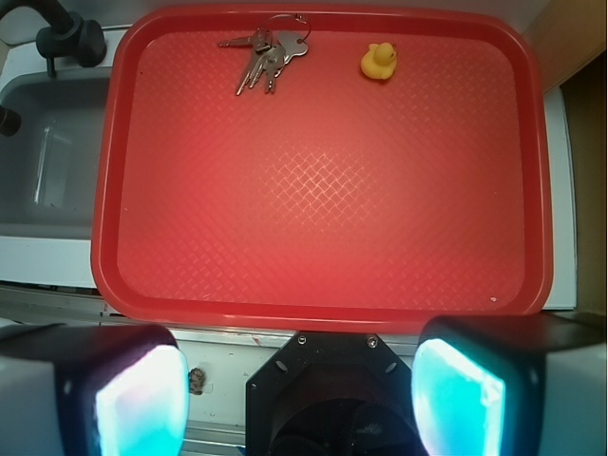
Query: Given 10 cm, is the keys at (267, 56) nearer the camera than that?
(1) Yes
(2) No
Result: (2)
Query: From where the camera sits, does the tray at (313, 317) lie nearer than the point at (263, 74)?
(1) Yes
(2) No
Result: (1)
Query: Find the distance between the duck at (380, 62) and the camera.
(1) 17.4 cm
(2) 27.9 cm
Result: (2)
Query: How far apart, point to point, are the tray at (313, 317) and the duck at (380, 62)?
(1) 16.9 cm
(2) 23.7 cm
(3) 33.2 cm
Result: (2)
